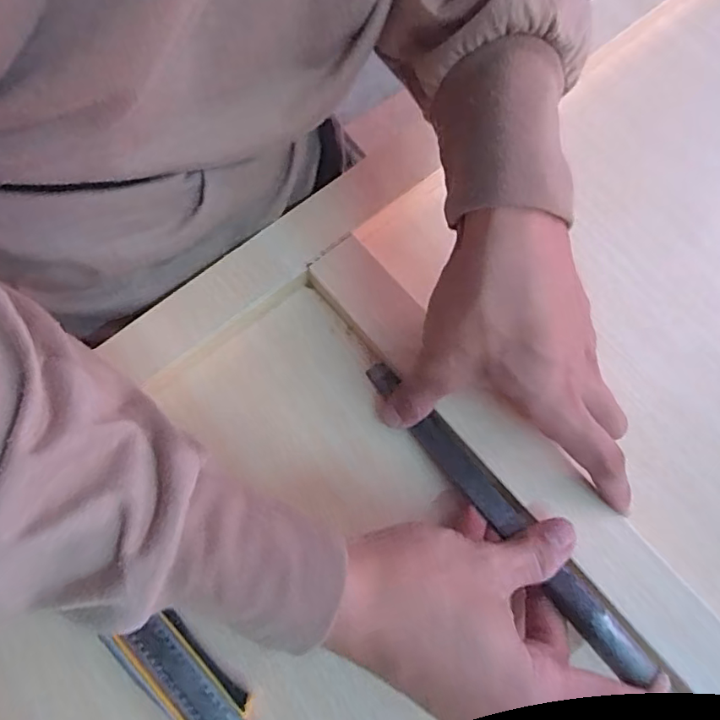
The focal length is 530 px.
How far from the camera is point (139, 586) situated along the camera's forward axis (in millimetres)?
178

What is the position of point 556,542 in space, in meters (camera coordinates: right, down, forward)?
(0.100, 0.093, 0.269)

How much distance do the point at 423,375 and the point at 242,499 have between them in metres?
0.112

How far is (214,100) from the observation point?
9.89 inches

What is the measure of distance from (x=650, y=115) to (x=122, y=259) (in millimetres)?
389

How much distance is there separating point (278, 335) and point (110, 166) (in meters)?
0.132

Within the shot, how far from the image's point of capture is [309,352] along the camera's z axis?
1.092 feet

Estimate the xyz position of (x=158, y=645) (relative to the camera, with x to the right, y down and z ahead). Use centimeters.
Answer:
(-10.3, 14.6, 27.1)

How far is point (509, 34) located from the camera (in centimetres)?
21.5

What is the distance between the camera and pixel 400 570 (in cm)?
22.0

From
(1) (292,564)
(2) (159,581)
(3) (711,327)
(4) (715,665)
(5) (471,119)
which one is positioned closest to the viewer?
(2) (159,581)

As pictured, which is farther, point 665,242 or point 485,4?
point 665,242

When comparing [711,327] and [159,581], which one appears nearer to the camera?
[159,581]

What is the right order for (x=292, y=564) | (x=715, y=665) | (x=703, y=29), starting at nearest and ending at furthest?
(x=292, y=564) < (x=715, y=665) < (x=703, y=29)

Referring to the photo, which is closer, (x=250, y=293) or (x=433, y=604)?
(x=433, y=604)

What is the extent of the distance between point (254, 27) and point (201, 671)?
308 mm

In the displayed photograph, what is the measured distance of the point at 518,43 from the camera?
0.709 ft

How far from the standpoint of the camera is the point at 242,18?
22.9 cm

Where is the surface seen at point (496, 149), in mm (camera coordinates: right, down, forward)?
(56, -87, 218)

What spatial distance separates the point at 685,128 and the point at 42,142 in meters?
0.426

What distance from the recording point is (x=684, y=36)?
1.381 feet

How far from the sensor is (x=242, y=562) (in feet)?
0.641

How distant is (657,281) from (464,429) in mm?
174
